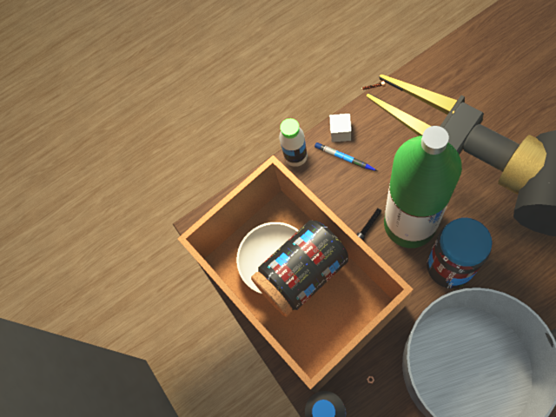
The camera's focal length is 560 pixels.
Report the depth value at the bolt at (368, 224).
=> The distance between the lens and the bolt at (368, 224) is 0.94m.
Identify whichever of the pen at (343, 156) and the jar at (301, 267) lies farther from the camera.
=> Out of the pen at (343, 156) and the jar at (301, 267), the one further from the camera is the pen.
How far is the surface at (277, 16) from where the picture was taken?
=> From the viewpoint of this photo, the surface at (277, 16) is 1.94m away.
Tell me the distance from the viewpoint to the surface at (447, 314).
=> In this image, the depth of the surface at (447, 314) is roughly 0.88m.
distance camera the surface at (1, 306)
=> The distance from the camera to the surface at (1, 306) comes out to 1.69m.
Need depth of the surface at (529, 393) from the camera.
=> Relative to the camera, the surface at (529, 393) sits at a depth of 0.83m.
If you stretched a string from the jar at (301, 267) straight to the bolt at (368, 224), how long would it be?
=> The vector from the jar at (301, 267) to the bolt at (368, 224) has a length of 0.19m.
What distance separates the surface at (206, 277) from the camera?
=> From the lens, the surface at (206, 277) is about 1.64m away.
